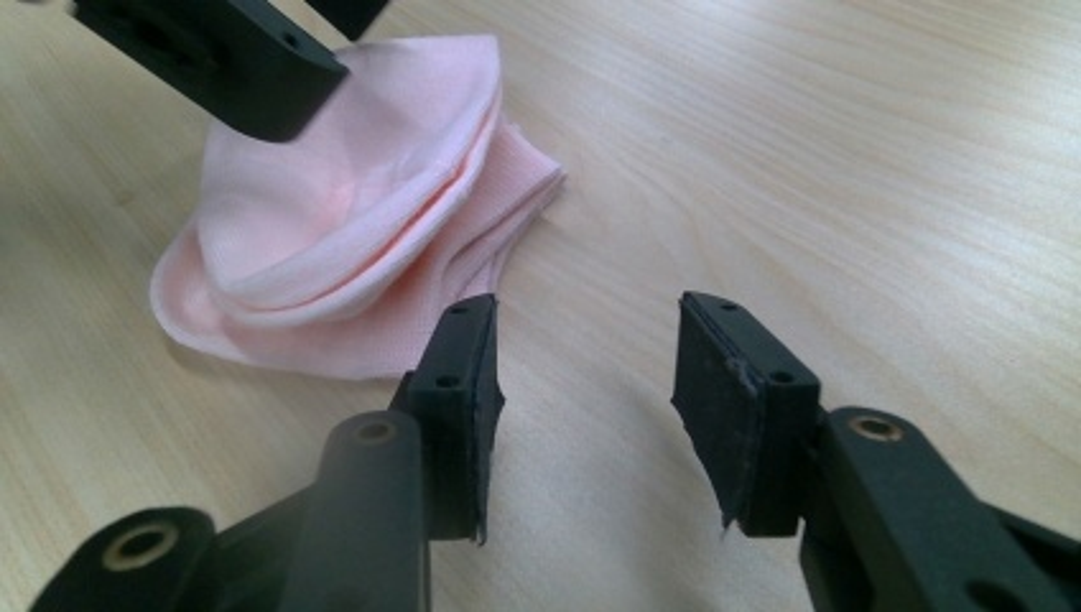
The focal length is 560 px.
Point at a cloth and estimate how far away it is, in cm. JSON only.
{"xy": [350, 258], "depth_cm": 11.3}
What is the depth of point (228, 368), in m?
0.127
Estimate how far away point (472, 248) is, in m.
0.138
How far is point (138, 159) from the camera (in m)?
0.168
